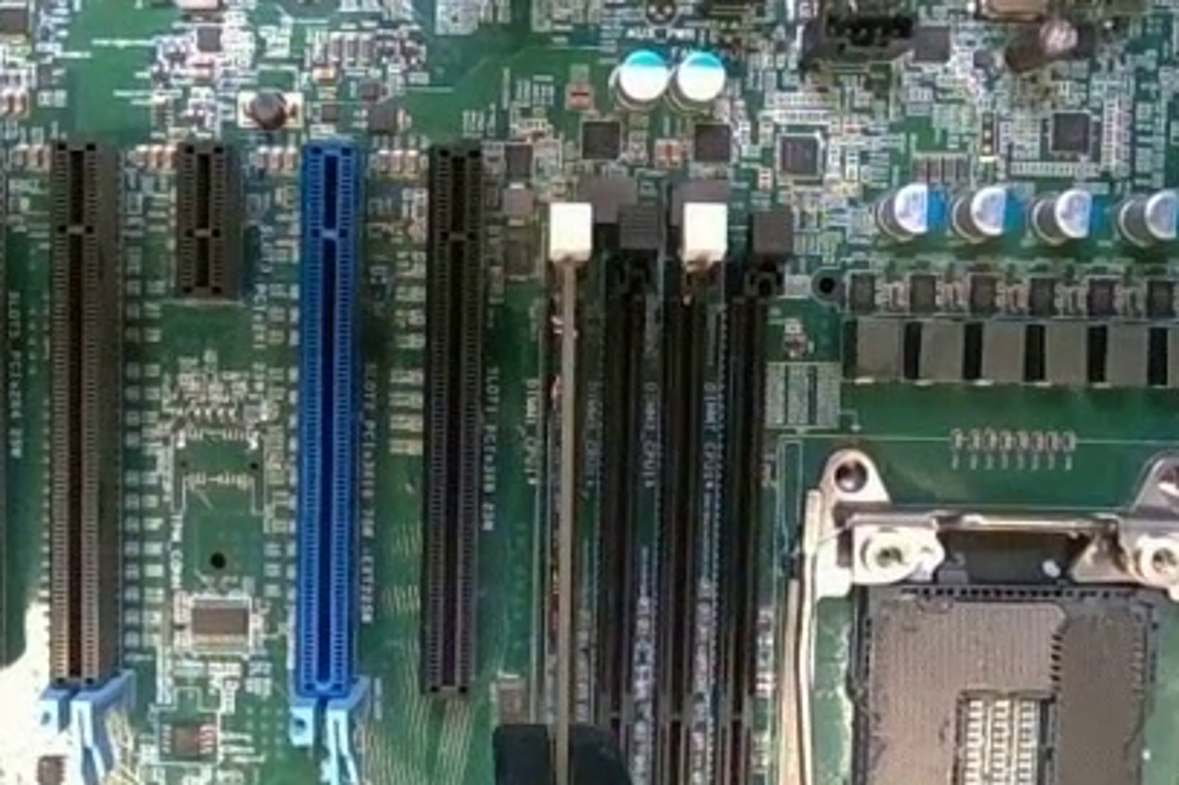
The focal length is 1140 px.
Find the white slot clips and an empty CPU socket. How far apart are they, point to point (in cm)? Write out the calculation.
White slot clips: at (566, 233), depth ~ 17.5 cm
Empty CPU socket: at (1009, 719), depth ~ 19.4 cm
Difference across the image ~ 11.2 cm
Depth difference = 19.4 - 17.5 = 1.9 cm
Straight-line distance = sqrt(difference across the image**2 + depth difference**2) = sqrt(11.2**2 + 1.9**2) = 11.4 cm
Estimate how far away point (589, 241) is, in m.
0.17
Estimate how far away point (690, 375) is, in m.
0.19
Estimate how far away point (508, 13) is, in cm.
19.1
